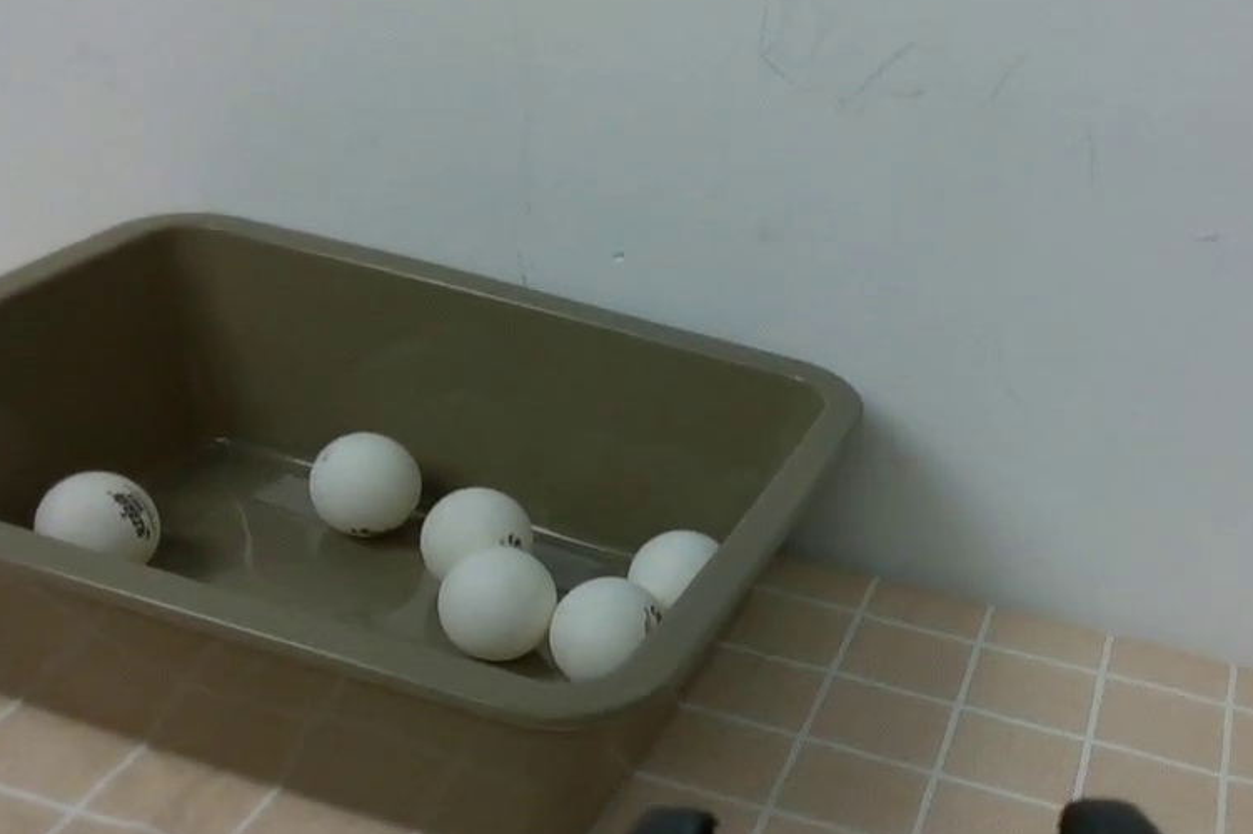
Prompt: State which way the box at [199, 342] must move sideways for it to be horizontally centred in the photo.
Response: Right

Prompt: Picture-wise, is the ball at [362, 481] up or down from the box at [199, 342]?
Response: Down

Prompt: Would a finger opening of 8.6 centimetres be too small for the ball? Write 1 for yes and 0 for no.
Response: 0

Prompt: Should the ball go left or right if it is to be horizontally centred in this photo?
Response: Right

